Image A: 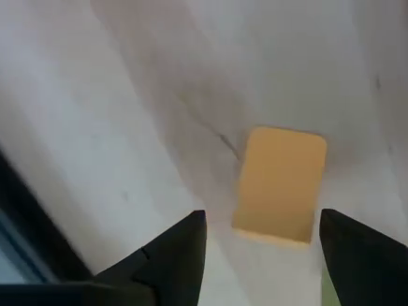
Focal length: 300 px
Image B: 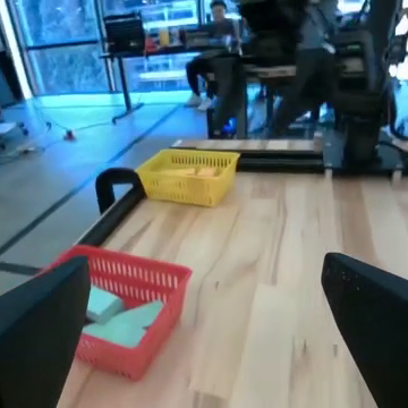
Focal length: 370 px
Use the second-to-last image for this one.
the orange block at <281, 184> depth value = 12 cm
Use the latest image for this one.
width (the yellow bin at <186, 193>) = 16 cm
